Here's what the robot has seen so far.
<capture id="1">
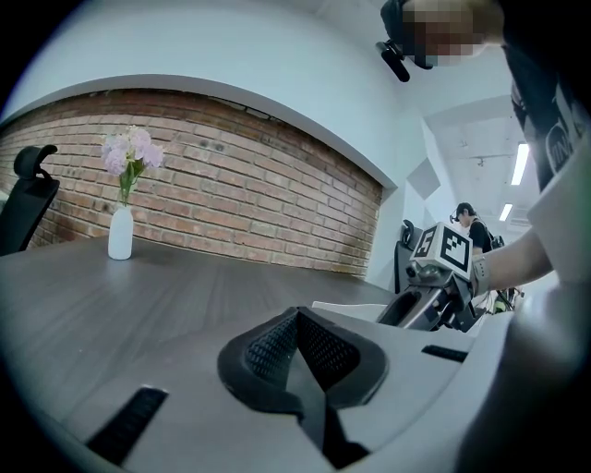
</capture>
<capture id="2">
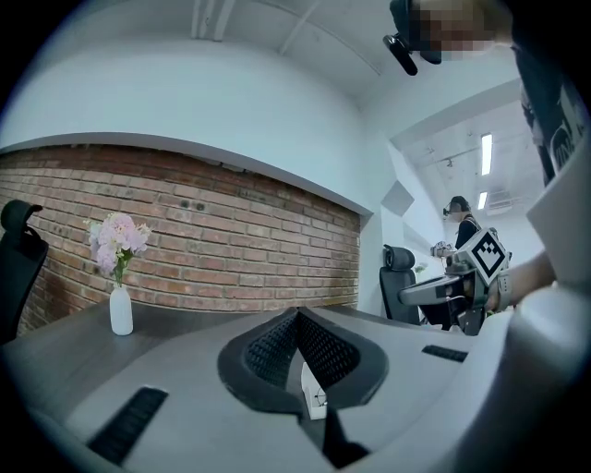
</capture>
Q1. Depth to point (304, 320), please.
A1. 0.098 m.

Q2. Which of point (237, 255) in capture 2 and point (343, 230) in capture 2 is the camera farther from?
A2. Point (343, 230) in capture 2.

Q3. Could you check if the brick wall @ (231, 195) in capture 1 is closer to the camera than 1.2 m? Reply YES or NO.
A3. YES.

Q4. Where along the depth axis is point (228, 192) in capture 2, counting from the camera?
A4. 0.616 m.

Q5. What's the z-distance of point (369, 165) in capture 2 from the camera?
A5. 1.028 m.

